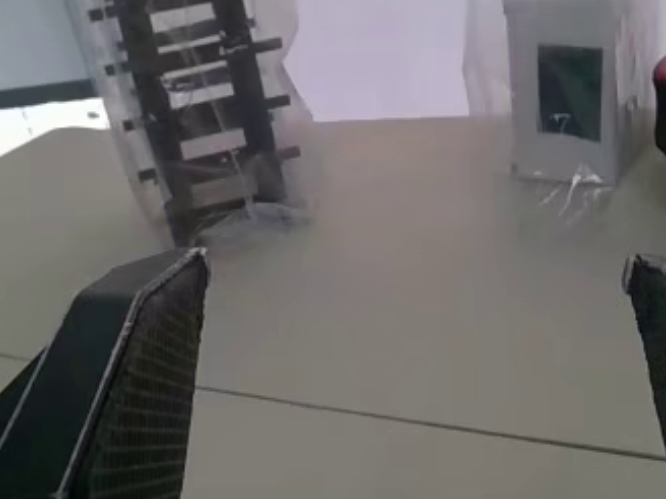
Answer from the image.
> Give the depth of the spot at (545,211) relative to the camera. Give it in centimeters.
48.3
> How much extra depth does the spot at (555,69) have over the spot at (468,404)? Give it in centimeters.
17.2
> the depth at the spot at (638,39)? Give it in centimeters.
53.9
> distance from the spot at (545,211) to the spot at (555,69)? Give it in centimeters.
9.4
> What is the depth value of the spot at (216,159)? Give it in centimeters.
54.6
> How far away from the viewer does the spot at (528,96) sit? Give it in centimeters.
51.4
